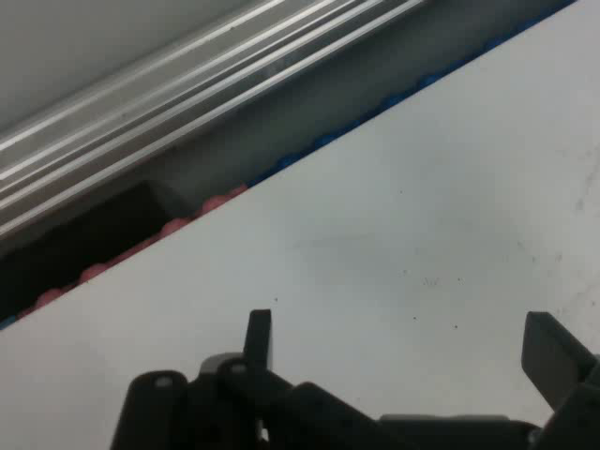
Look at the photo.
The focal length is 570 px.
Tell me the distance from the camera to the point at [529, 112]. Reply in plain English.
Looks like 421 mm.
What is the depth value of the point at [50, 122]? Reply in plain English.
That's 431 mm.
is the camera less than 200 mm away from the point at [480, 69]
no
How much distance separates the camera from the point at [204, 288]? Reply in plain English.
385 mm from the camera.
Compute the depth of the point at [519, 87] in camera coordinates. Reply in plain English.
431 mm.
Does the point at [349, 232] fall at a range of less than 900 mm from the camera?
yes
